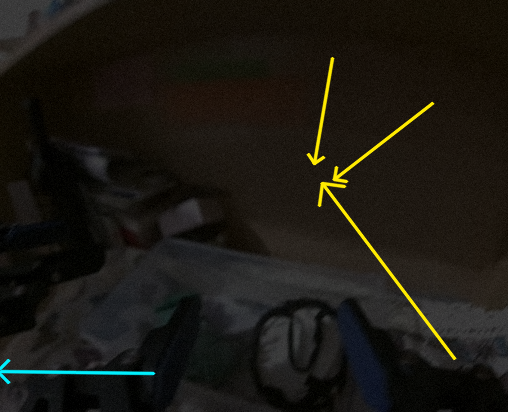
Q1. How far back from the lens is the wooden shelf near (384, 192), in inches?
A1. ~12.7 inches

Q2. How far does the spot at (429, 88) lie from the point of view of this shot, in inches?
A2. ~9.8 inches

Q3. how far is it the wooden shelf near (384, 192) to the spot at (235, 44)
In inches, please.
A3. ~10.8 inches

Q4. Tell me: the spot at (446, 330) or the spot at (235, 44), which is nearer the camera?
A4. the spot at (446, 330)

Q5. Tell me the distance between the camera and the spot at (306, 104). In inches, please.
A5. ~12.5 inches

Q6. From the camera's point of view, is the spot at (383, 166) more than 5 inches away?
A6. yes

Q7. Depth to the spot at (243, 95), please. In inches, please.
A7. ~13.4 inches

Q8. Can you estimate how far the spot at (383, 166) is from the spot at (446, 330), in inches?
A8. ~8.6 inches

